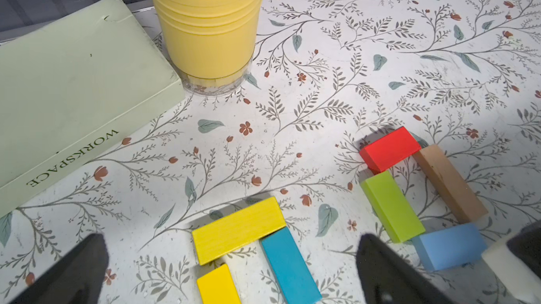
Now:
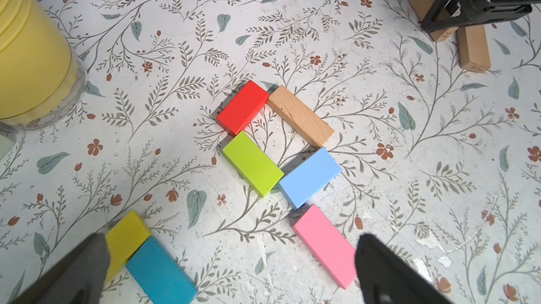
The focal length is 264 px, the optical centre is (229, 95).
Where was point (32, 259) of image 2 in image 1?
[182, 197]
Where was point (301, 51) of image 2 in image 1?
[457, 118]
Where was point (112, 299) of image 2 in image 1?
[239, 264]
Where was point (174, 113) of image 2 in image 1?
[319, 127]
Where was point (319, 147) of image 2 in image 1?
[466, 221]
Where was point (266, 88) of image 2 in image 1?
[416, 140]
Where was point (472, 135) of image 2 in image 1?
out of view
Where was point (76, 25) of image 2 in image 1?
hidden
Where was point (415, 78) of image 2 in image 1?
out of view
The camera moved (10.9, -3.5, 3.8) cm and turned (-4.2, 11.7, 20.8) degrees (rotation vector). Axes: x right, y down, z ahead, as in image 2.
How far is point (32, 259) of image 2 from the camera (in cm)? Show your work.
In image 1: (182, 197)
Lens distortion: small, but non-square pixels can throw off triangulation
Depth by eye ≈ 24.1 cm
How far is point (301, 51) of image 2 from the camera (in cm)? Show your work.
In image 1: (457, 118)
Lens distortion: small
Without the rotation = (457, 118) rotated by (4.2, -11.7, -20.8) degrees = (369, 34)
Disparity in x = 369 - 301 = 68 px
Pixels from centre = 369 - 229 = 140 px
Depth = (focal length · move right - pixels from centre · move ahead) / disparity = (264 · 10.9 - 140 · 3.8) / 68 = (2877.6 - 532) / 68 = 2345.6 / 68 = 34.5 cm
